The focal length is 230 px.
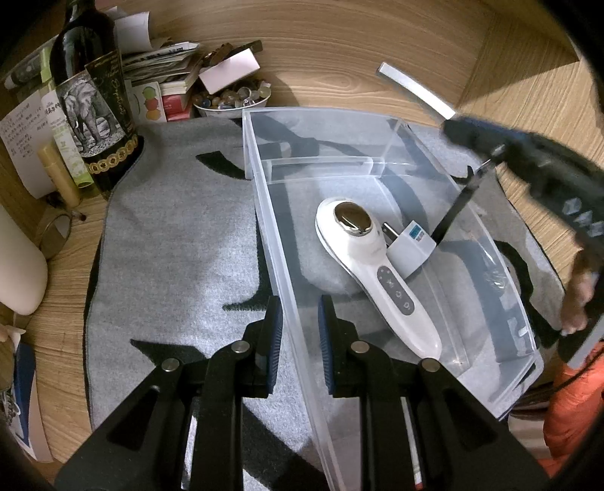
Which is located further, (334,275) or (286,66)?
(286,66)

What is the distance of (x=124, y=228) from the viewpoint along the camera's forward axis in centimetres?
17.1

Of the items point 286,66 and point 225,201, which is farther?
point 286,66

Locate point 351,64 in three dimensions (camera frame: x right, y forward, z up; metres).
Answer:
(0.082, 0.285, 0.294)

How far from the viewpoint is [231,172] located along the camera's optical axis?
224mm

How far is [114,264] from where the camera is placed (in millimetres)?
153

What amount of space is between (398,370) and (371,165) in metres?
0.22

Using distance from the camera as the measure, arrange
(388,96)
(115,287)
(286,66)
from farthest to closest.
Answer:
(388,96)
(286,66)
(115,287)

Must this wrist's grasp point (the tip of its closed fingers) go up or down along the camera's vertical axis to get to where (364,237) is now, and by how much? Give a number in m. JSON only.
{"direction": "up", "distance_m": 0.041}

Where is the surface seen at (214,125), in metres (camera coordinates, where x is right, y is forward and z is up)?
(-0.104, 0.239, 0.144)

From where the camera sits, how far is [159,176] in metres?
0.21

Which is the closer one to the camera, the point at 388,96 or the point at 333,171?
the point at 333,171

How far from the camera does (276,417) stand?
11.9cm

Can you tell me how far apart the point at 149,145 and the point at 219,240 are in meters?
0.15

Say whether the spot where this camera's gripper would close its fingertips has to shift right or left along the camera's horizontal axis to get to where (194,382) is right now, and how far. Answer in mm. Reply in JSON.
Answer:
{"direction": "left", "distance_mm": 36}

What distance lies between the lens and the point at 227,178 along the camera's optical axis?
0.719 feet

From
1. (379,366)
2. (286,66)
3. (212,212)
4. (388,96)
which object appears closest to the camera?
(379,366)

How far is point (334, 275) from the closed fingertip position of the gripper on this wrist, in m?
0.06

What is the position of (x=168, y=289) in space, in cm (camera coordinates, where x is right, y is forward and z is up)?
(-10.1, 15.3, -3.3)

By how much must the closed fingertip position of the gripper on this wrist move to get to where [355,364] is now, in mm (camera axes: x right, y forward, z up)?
(19, -59, -6)

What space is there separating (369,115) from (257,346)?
21.1 centimetres

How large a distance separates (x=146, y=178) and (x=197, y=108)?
113 mm

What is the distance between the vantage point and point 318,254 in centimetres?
18.7

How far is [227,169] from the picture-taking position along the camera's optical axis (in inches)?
8.90

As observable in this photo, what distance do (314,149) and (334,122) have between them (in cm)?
3.4

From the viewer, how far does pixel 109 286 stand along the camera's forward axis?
14.3 cm

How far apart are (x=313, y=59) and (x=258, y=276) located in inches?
12.97
